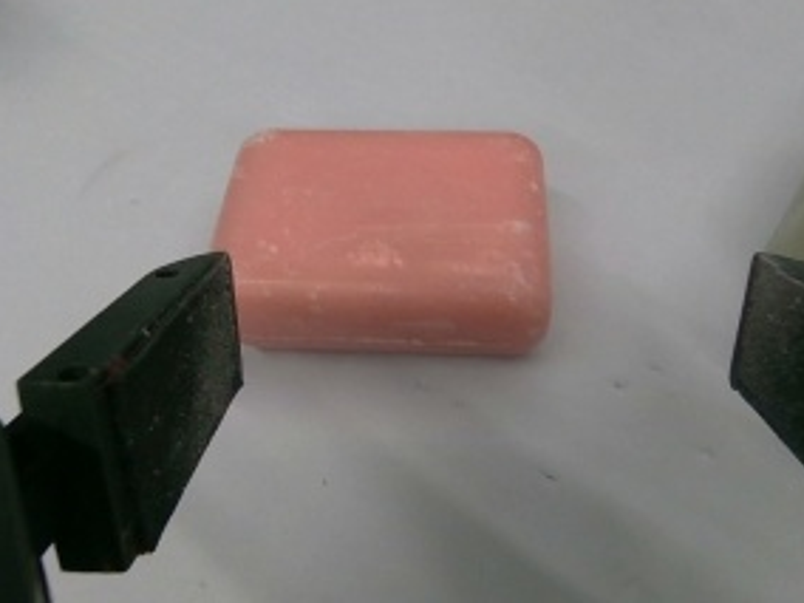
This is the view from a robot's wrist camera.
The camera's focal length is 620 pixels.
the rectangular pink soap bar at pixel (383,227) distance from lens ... 13.7 cm
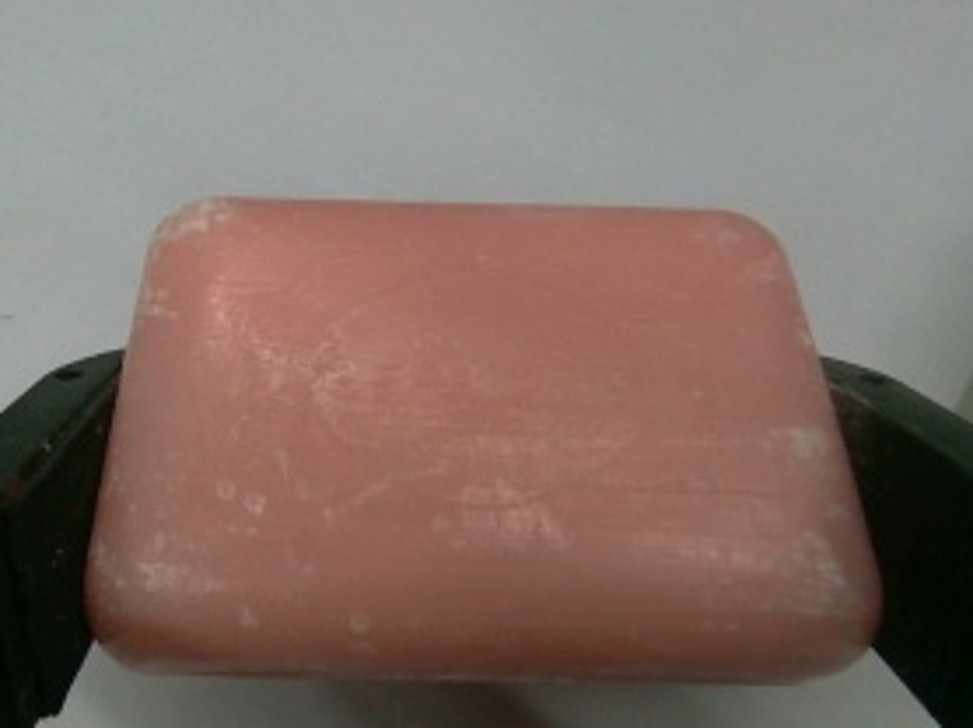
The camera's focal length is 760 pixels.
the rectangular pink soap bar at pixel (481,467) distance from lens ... 7.1 cm
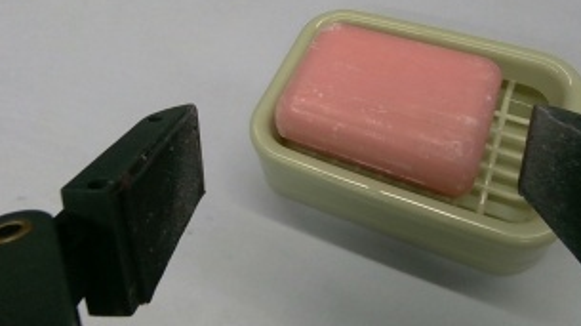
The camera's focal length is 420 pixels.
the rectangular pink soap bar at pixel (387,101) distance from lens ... 15.0 cm
